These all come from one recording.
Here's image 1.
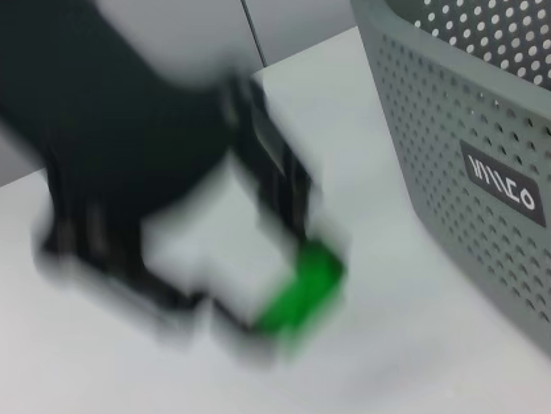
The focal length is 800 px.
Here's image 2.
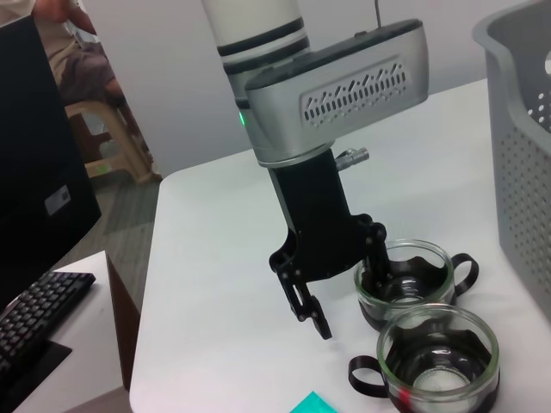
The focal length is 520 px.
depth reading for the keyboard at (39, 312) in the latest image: 33.3 inches.
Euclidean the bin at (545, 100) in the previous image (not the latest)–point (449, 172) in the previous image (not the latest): 4.5 inches.
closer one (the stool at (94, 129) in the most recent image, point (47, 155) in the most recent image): Point (47, 155) in the most recent image.
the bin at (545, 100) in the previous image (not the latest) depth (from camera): 10.7 inches.
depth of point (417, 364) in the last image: 14.7 inches.
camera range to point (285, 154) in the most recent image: 12.2 inches.
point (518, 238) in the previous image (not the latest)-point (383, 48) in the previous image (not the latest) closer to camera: Point (518, 238) in the previous image (not the latest).
